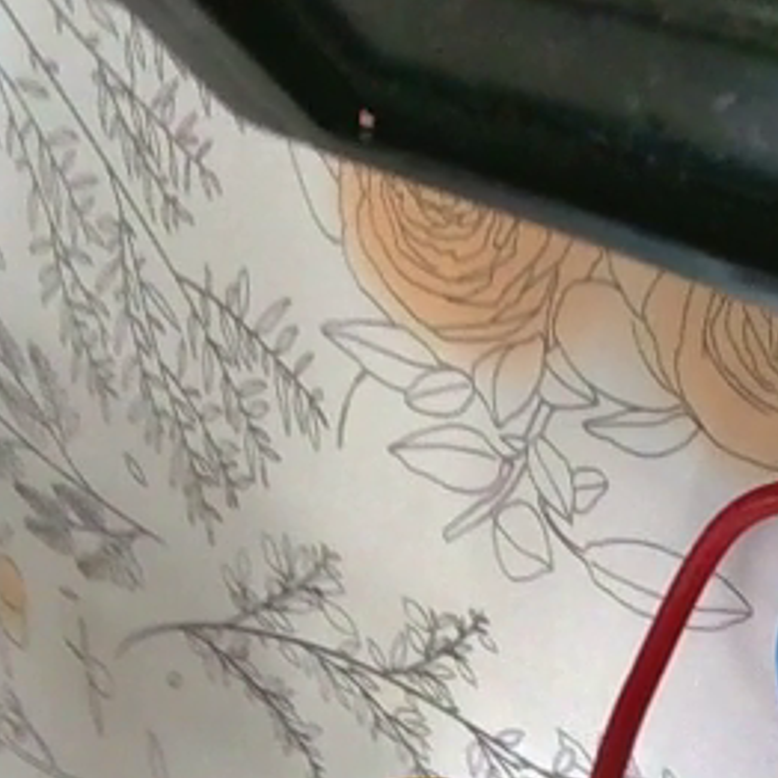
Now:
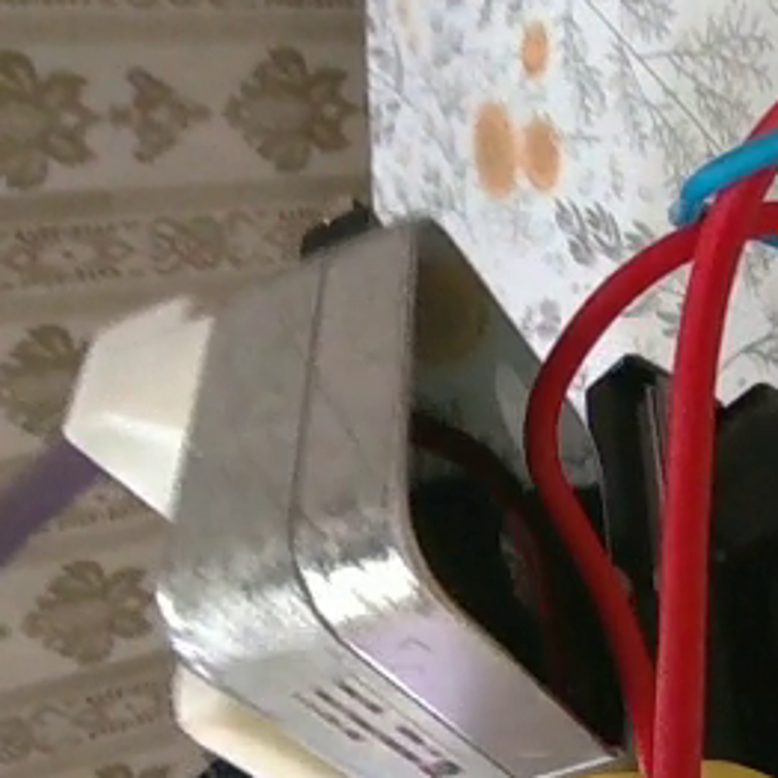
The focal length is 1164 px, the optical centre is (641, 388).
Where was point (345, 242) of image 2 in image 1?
moved
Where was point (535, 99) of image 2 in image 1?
out of view
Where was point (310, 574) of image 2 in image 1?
out of view
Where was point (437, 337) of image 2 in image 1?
moved
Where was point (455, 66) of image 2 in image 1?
out of view
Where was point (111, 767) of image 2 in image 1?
out of view
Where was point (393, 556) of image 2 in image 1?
out of view
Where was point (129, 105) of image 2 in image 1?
out of view
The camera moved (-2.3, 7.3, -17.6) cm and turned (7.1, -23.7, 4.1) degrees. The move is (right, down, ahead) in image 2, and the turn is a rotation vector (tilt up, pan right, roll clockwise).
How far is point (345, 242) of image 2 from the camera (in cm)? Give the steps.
Match in image 1: it moved, so can't triangulate
Depth by eye ≈ 11.3 cm
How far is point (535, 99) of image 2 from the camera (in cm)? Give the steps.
Match in image 1: out of view, so can't triangulate
Depth by eye ≈ 44.5 cm
